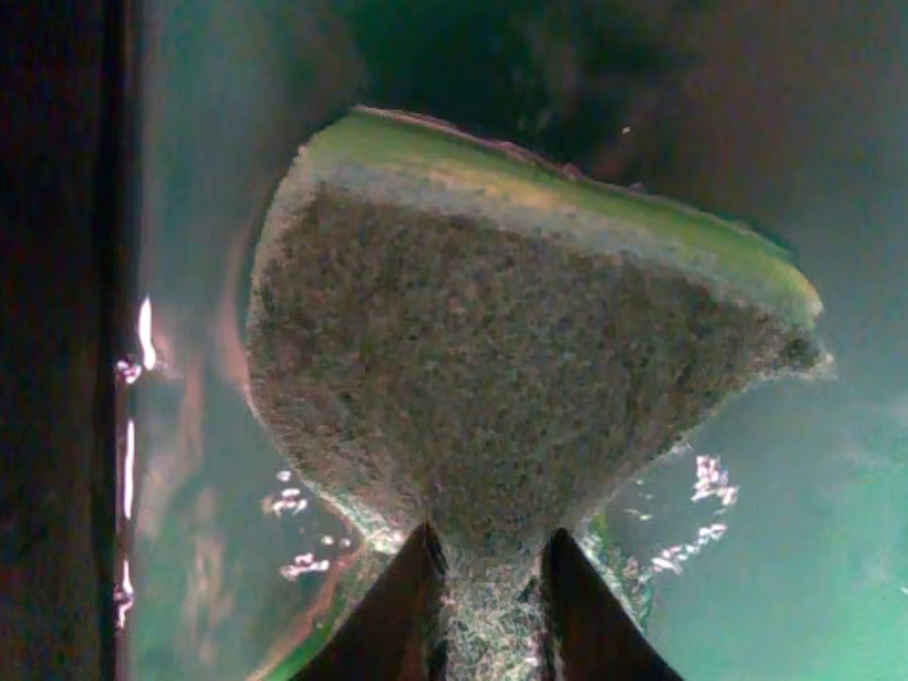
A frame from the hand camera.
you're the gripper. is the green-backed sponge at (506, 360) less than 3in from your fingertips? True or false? true
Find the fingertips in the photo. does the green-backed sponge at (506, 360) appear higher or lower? higher
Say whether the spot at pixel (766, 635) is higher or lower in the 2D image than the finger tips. lower
